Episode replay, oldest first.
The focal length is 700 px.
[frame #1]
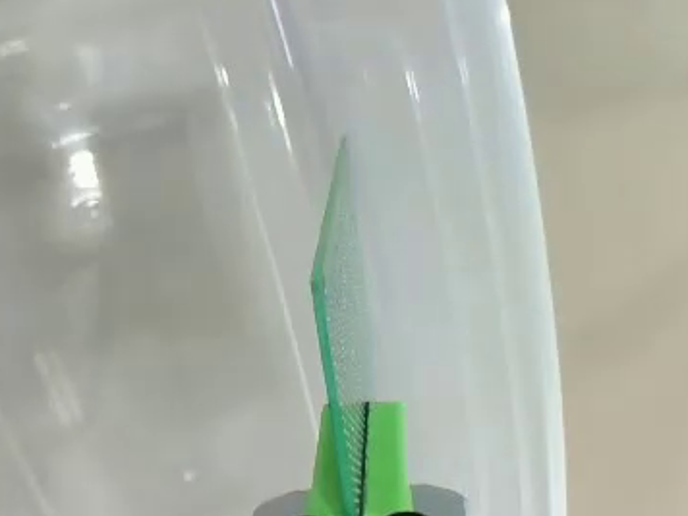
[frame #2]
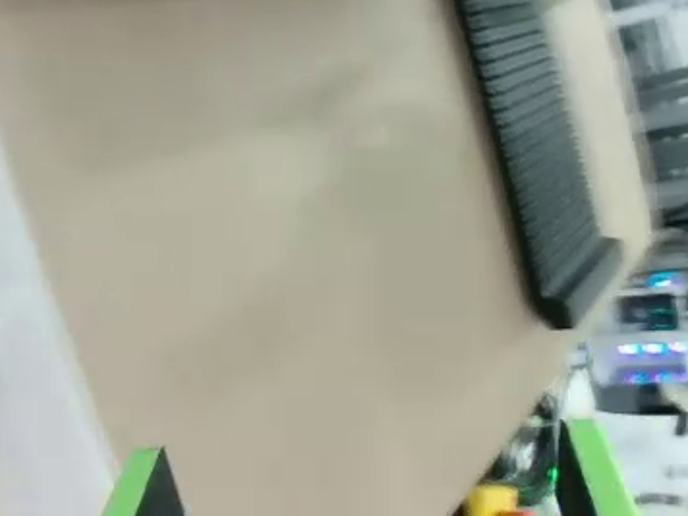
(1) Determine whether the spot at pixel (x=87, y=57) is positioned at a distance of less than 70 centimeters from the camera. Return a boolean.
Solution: true
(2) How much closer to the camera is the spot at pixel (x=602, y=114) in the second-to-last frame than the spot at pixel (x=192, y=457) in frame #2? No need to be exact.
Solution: 5 centimeters
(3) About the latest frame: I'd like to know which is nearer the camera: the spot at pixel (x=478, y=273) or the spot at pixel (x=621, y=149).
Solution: the spot at pixel (x=478, y=273)
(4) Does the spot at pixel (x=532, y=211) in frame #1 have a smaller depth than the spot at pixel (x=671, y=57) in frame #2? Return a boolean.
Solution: true
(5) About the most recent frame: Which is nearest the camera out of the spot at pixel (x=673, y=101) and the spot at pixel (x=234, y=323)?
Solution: the spot at pixel (x=234, y=323)
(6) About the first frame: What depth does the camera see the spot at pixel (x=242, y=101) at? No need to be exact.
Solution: 25 centimeters
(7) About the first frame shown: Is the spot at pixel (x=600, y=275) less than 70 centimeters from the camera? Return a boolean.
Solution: true
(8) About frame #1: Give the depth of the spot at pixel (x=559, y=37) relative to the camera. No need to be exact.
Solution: 31 centimeters
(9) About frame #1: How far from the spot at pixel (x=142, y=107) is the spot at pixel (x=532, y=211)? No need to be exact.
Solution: 14 centimeters
